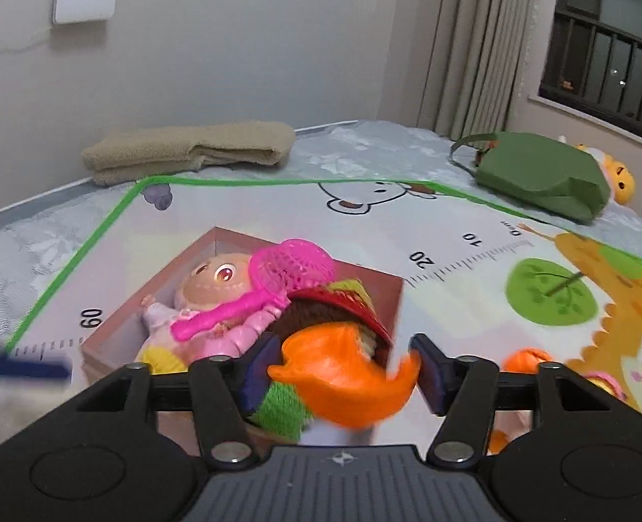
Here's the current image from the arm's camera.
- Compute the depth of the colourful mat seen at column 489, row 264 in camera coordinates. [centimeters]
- 48.0 centimeters.
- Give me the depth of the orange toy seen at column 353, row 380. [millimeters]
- 118 millimeters.
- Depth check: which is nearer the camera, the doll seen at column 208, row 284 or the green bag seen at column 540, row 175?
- The doll.
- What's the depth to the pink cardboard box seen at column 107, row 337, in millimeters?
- 232 millimeters.
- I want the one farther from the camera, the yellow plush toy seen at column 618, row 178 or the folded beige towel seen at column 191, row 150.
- The yellow plush toy.
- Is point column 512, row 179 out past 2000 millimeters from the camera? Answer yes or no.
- No.
